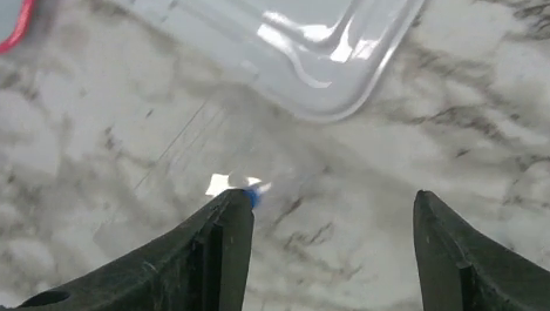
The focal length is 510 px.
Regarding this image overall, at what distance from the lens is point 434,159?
290 millimetres

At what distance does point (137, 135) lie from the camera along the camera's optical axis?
0.363 meters

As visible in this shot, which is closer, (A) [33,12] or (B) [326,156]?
(B) [326,156]

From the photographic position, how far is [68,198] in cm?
38.9

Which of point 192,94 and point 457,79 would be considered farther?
point 192,94

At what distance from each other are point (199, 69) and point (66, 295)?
0.887 ft

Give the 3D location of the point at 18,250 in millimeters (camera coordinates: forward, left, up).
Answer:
(411, 189, -70)

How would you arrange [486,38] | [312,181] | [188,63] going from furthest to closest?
[188,63] > [312,181] > [486,38]

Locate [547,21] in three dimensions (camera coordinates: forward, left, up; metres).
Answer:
(0.260, -0.150, 0.074)

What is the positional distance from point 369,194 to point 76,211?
0.214 metres

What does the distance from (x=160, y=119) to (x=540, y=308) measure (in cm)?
31.6

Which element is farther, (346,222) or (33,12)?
(33,12)

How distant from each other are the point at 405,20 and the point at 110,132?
0.706 feet

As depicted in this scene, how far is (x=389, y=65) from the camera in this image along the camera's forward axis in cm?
29.5

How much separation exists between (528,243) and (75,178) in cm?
30.7

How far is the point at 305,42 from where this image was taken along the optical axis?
300 mm

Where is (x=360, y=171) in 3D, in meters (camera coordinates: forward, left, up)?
(0.308, -0.053, -0.010)

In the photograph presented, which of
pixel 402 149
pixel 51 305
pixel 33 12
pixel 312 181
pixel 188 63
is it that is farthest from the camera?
pixel 33 12

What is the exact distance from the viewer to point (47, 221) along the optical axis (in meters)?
0.398

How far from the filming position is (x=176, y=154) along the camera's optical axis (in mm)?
353

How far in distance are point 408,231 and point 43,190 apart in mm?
265

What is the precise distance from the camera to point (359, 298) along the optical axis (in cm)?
31.6

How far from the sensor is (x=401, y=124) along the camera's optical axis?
0.970ft
